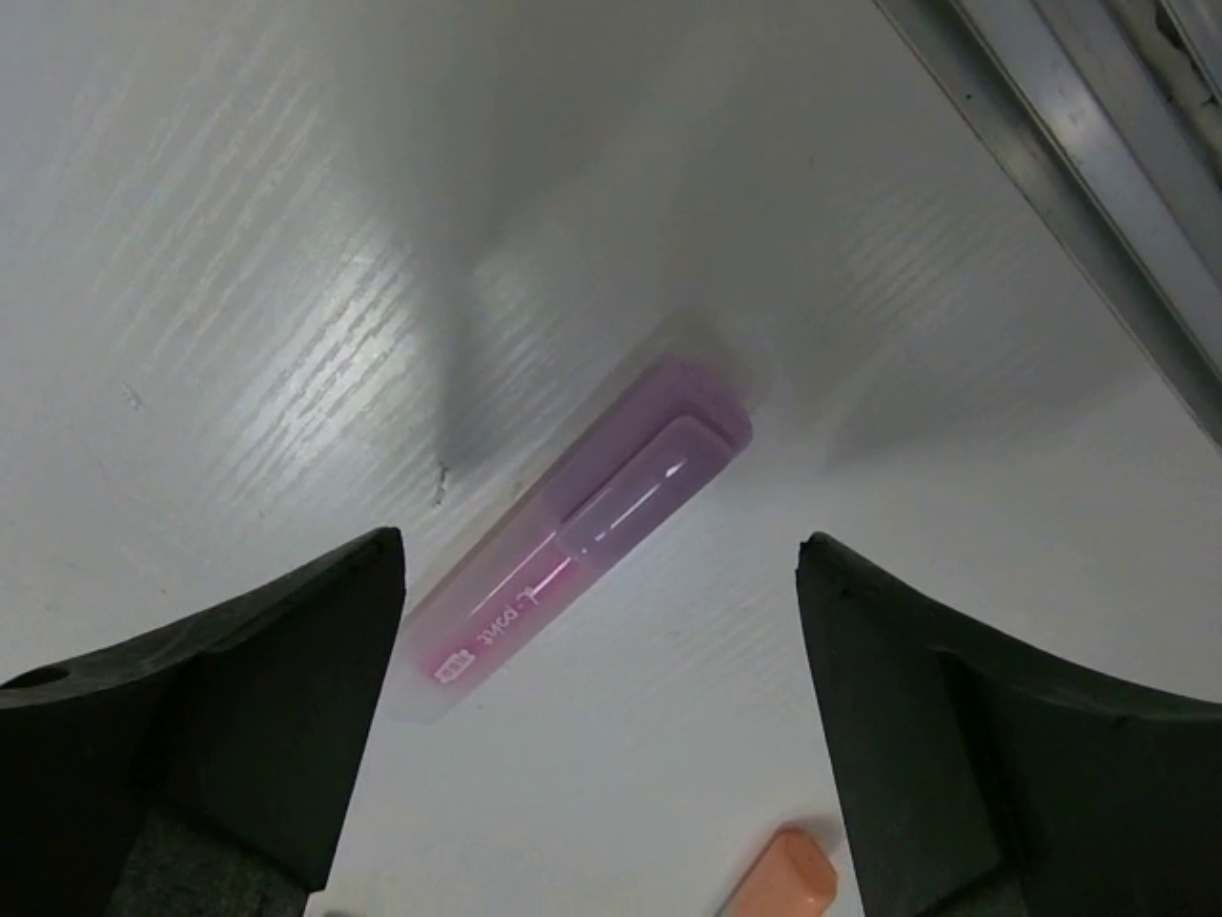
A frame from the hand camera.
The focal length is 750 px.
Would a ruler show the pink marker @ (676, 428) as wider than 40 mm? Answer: No.
